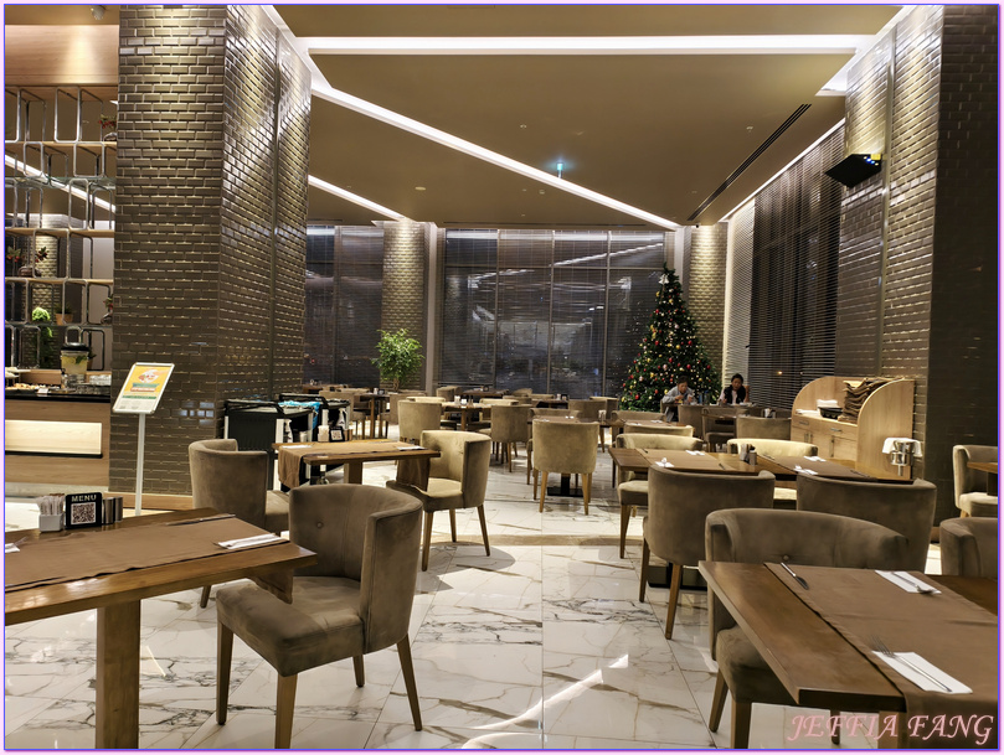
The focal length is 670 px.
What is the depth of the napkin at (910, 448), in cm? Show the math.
Edges: (883, 444), (922, 449)
Actual size: about 29.0 cm
Size in pixels = sqrt((922 - 883)^2 + (449 - 444)^2) = 39 px
Depth = focal length * actual size / size in pixels = 670 * 29.0 / 39 = 498.2 cm
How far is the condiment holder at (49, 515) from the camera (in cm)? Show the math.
Edges: (51, 494), (51, 531)
Actual size: about 11.4 cm
Size in pixels = 531 - 494 = 37 px
Depth = focal length * actual size / size in pixels = 670 * 11.4 / 37 = 206.4 cm
